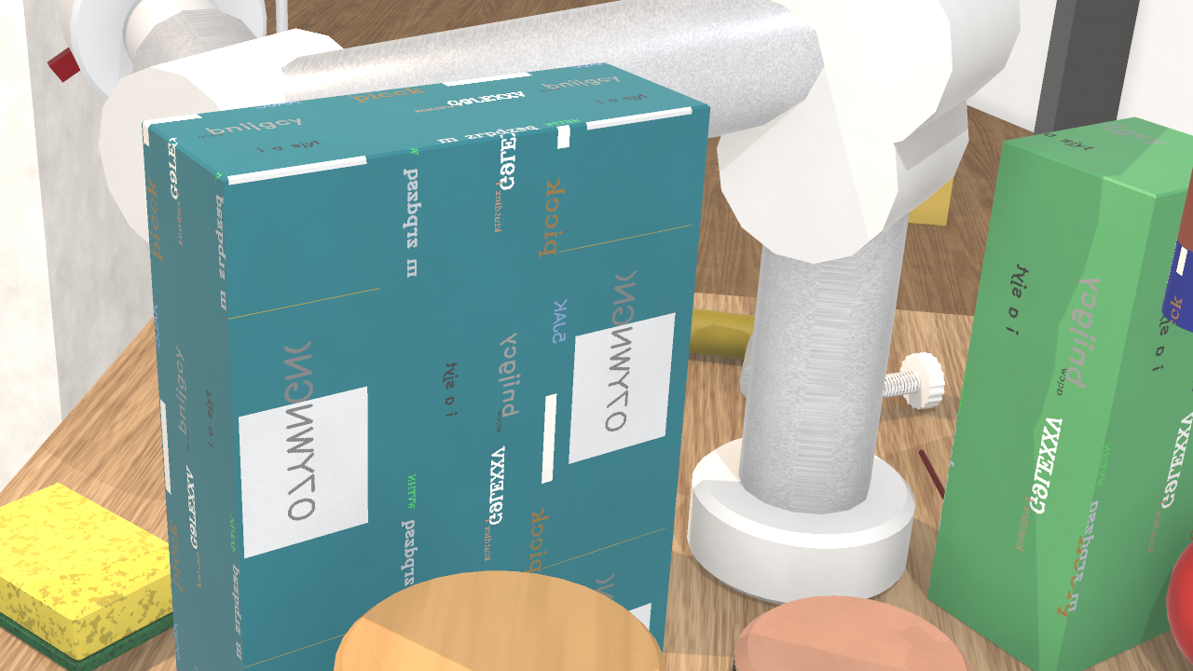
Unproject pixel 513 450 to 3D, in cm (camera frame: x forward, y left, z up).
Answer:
(47.3, 2.5, -3.4)

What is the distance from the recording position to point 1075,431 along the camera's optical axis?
57.8 centimetres

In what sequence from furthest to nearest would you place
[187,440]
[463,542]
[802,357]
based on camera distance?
[802,357]
[463,542]
[187,440]

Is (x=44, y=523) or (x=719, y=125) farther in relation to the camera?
(x=44, y=523)

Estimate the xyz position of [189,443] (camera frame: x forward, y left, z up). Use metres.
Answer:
(0.444, 0.113, -0.030)

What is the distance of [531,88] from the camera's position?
0.474 m

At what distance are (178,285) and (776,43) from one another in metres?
0.241

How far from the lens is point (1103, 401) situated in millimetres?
565

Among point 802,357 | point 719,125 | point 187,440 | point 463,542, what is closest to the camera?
point 187,440

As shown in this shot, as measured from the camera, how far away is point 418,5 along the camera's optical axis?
4.759m

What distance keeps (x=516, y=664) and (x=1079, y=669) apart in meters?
0.310

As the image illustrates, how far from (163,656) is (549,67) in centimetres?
26.2

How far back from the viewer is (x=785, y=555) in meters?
0.637

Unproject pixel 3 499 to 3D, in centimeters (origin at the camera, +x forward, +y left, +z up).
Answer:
(69.2, 25.8, -7.2)

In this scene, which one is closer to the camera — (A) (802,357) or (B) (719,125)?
(B) (719,125)

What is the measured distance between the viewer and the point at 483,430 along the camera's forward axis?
464mm

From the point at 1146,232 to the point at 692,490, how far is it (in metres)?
0.223

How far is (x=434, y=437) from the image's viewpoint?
45.4cm

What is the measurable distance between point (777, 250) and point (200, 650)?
0.258 metres

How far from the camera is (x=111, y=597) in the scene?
58.4 centimetres

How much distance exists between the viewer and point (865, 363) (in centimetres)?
62.7

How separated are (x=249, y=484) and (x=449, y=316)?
0.232 feet
